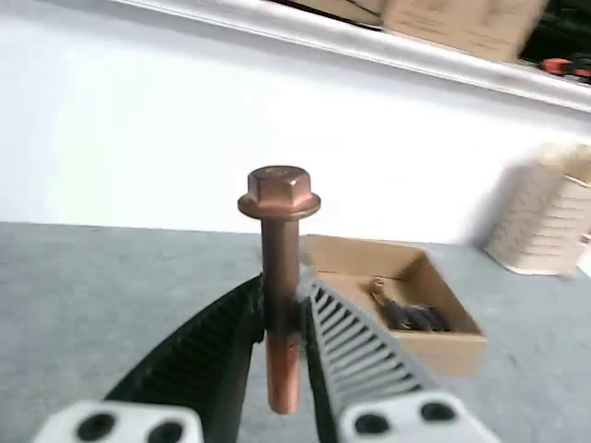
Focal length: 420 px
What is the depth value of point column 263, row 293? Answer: Roughly 117 mm from the viewpoint.
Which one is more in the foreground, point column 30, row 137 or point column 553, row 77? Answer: Point column 30, row 137.
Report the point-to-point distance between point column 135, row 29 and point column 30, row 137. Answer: Looks like 149 mm.
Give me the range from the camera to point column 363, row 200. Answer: Somewhere near 568 mm.
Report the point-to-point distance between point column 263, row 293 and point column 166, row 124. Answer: Somewhere around 369 mm.
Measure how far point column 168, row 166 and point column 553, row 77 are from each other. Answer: It comes to 485 mm.
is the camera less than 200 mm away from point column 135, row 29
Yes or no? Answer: no
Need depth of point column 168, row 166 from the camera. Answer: It's about 465 mm away.
